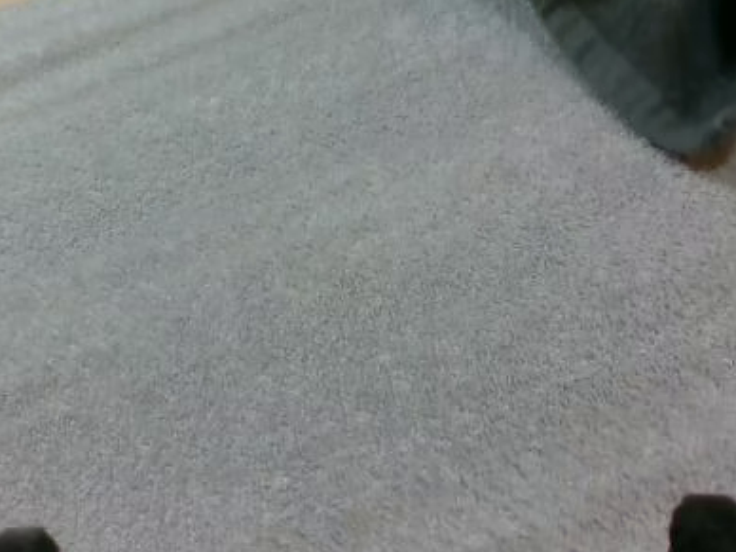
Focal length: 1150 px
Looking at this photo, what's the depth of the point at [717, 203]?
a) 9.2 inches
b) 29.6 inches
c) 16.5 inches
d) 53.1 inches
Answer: c
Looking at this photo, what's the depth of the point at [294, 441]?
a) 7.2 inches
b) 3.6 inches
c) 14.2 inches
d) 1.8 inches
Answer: c
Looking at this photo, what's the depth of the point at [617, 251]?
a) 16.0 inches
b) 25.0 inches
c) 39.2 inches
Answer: a
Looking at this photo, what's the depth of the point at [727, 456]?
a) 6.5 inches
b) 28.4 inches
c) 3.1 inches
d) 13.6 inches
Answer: d
